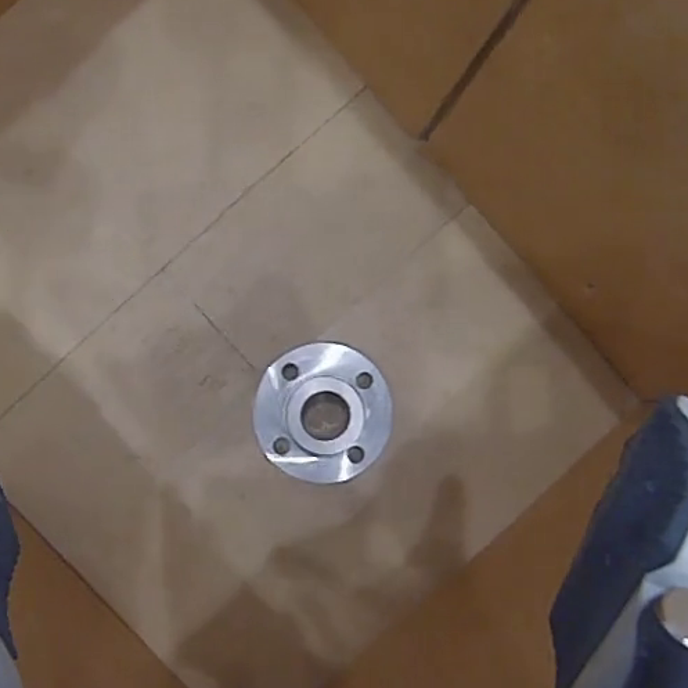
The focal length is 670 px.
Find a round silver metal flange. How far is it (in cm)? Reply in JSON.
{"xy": [326, 395], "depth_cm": 25.6}
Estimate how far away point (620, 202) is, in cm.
18.7
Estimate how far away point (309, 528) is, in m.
0.276
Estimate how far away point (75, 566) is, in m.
0.273
